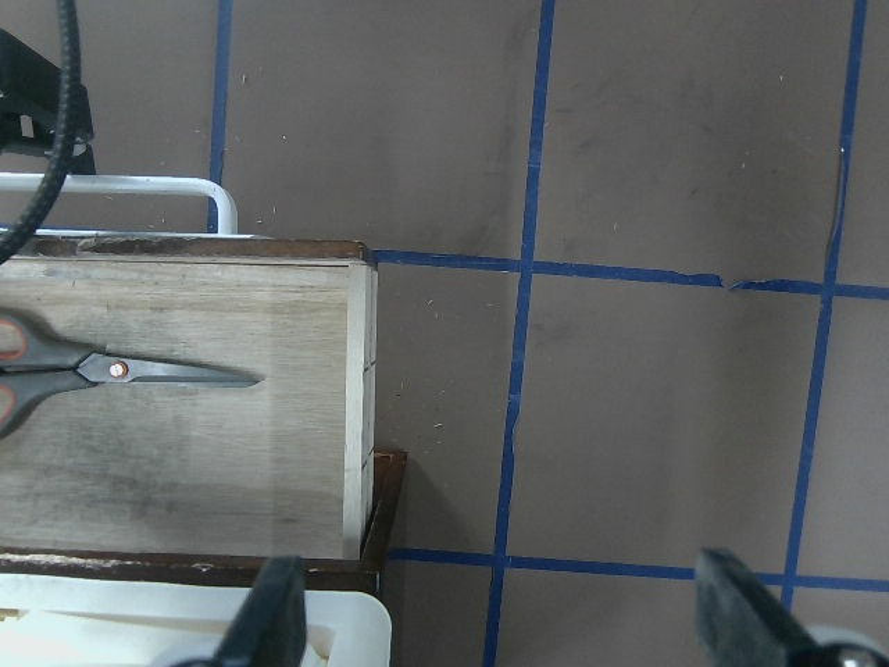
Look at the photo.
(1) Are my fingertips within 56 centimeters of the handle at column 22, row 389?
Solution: Yes
